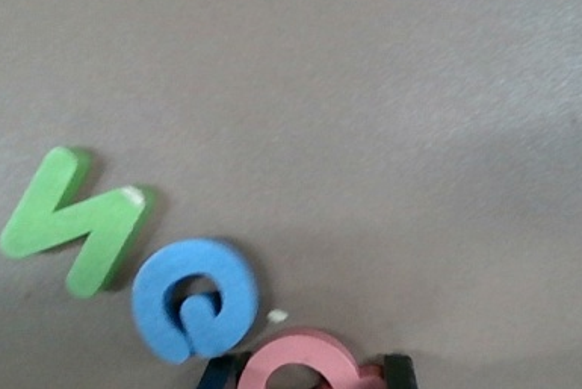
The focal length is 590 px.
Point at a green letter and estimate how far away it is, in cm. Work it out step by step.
Location: (47, 220)
Opposite edges: (26, 192), (126, 251)
Size in pixels = sqrt((126 - 26)^2 + (251 - 192)^2) = 116 px
Real size ≈ 3.0 cm
Depth = focal length * real size / size in pixels = 590 * 3.0 / 116 = 15.3 cm
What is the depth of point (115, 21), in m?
0.160
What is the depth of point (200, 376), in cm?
15.8
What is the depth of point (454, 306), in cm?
15.7
